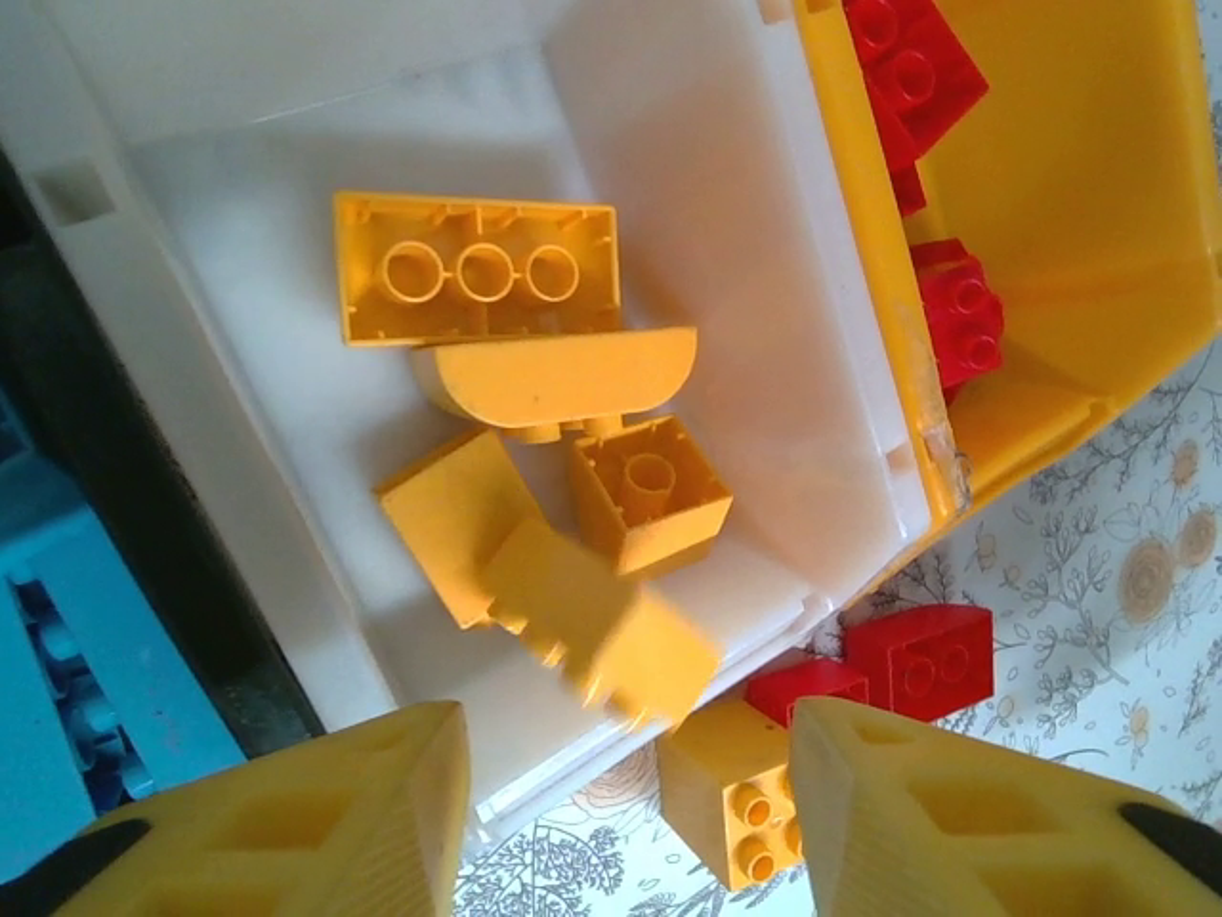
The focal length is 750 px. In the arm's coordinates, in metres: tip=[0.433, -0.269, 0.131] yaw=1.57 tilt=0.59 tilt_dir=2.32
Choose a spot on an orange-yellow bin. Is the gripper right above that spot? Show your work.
Orange-yellow bin: pixel (1091, 211)
Spot straight below the gripper: (458, 584)
Error right in the picture ≈ 0.180 m
Error up in the picture ≈ 0.097 m
Picture right, in the arm's axes = (cos(yaw), sin(yaw)) = (cos(1.57), sin(1.57)) = (0.001, 1.000)
Picture up, in the arm's axes = (-sin(yaw), cos(yaw)) = (-1.000, 0.001)
Move = error right × picture right + error up × picture up = 0.180 × (0.001, 1.000) + 0.097 × (-1.000, 0.001) = (-0.097, 0.180) m
New position = tip + move = (0.433, -0.269) + (-0.097, 0.180) = (0.336, -0.089) m
Distance to move = √((-0.097)² + 0.180²) = 0.204 m
Lined up (within 0.02 m)? 0.204 ≥ 0.02, so no
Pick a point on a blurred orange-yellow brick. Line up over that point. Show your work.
Blurred orange-yellow brick: pixel (592, 642)
Spot straight below the gripper: (458, 584)
Error right in the picture ≈ 0.017 m
Error up in the picture ≈ -0.006 m
Picture right, in the arm's axes = (cos(yaw), sin(yaw)) = (cos(1.57), sin(1.57)) = (0.001, 1.000)
Picture up, in the arm's axes = (-sin(yaw), cos(yaw)) = (-1.000, 0.001)
Move = error right × picture right + error up × picture up = 0.017 × (0.001, 1.000) + (-0.006) × (-1.000, 0.001) = (0.006, 0.017) m
New position = tip + move = (0.433, -0.269) + (0.006, 0.017) = (0.439, -0.252) m
Distance to move = √(0.006² + 0.017²) = 0.018 m
Lined up before moving (within 0.02 m)? 0.018 < 0.02, so yes
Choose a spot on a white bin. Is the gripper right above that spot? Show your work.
White bin: pixel (709, 230)
Spot straight below the gripper: (458, 584)
Error right in the picture ≈ 0.051 m
Error up in the picture ≈ 0.080 m
Picture right, in the arm's axes = (cos(yaw), sin(yaw)) = (cos(1.57), sin(1.57)) = (0.001, 1.000)
Picture up, in the arm's axes = (-sin(yaw), cos(yaw)) = (-1.000, 0.001)
Move = error right × picture right + error up × picture up = 0.051 × (0.001, 1.000) + 0.080 × (-1.000, 0.001) = (-0.080, 0.051) m
New position = tip + move = (0.433, -0.269) + (-0.080, 0.051) = (0.353, -0.218) m
Distance to move = √((-0.080)² + 0.051²) = 0.095 m
Lined up (within 0.02 m)? 0.095 ≥ 0.02, so no
